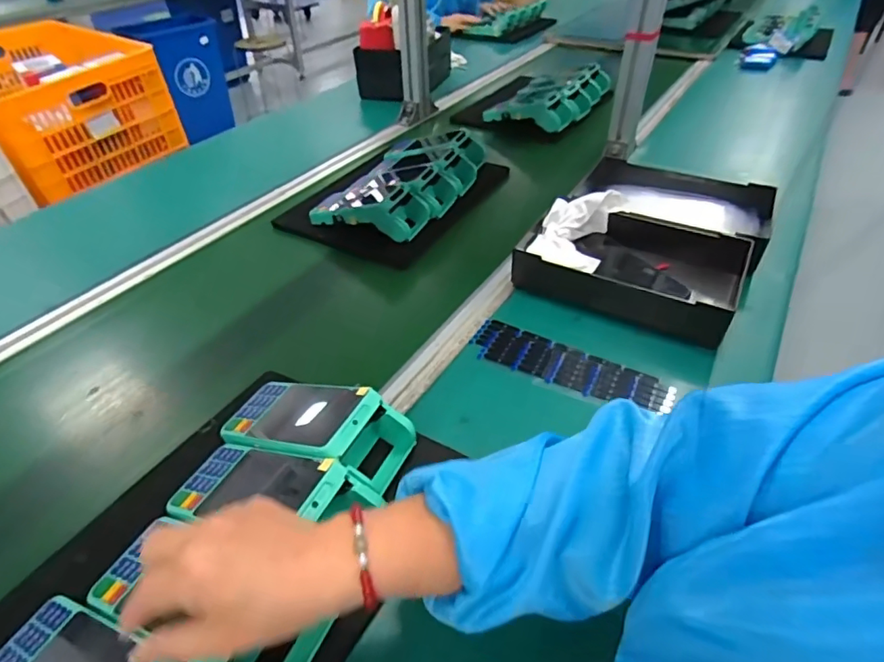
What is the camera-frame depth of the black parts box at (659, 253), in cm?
70.2
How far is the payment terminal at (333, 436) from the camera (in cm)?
46.5
